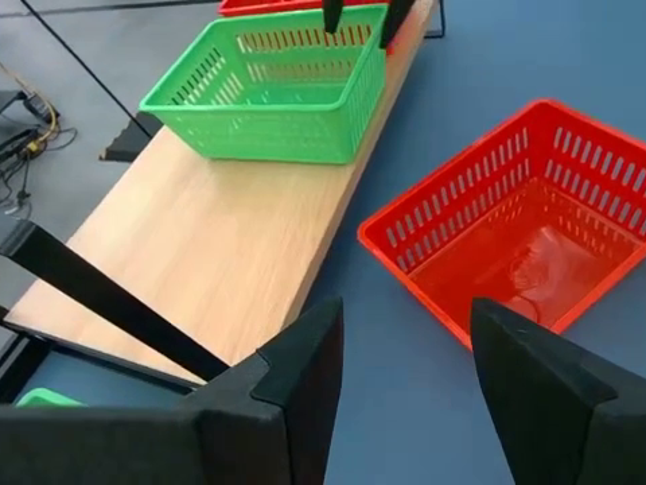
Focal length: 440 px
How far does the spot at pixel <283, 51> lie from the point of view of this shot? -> 36.9 cm
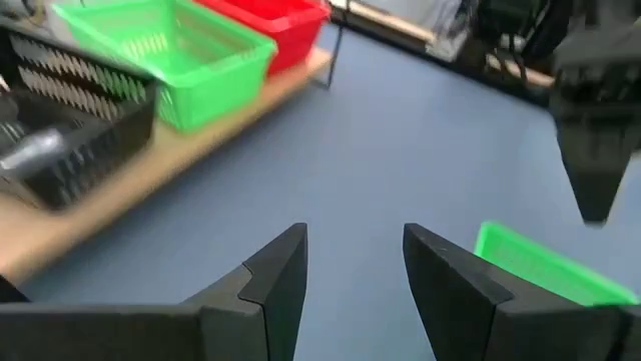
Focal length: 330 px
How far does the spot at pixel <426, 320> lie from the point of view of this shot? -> 8.5 cm
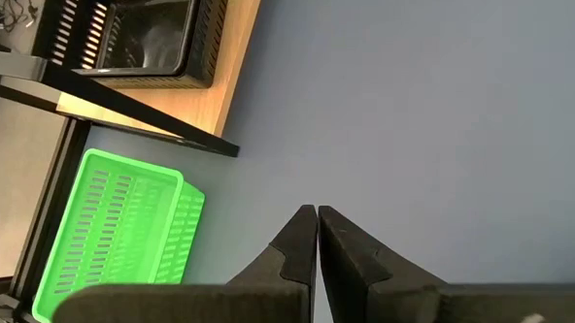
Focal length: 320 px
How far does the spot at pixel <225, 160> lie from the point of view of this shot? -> 30.4 cm
